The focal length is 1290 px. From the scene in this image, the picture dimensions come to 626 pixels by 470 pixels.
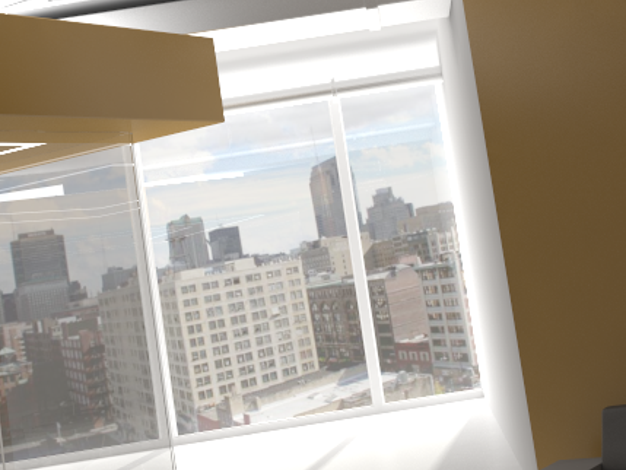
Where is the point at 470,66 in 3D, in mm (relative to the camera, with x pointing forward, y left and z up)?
(9857, -1213, 1298)

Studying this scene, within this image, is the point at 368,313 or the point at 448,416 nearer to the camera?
the point at 448,416

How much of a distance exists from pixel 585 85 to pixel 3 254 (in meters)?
4.24

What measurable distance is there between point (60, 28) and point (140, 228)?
1861 mm

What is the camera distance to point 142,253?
33.8 feet

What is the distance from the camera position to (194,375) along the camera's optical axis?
1783cm

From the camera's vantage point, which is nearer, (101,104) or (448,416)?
(101,104)

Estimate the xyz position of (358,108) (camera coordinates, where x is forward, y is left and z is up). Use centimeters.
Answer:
(1773, -62, 174)

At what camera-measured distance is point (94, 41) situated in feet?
31.0

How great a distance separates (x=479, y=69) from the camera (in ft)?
31.3

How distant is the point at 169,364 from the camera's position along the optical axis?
17863 millimetres

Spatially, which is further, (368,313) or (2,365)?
(368,313)

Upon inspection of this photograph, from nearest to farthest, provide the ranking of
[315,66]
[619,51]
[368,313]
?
[619,51] < [315,66] < [368,313]

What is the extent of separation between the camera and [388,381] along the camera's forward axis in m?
17.6

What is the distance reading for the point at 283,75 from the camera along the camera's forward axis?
1631cm

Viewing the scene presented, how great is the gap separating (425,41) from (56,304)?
7.14 metres

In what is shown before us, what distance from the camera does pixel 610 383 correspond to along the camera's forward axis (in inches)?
359

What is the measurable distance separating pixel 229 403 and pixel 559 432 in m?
8.94

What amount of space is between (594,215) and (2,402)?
426 cm

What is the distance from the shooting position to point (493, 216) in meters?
9.90

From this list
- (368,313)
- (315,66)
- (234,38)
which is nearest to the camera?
(234,38)

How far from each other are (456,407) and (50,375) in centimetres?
840

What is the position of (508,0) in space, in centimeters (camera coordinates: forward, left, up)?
(938, -144, 173)
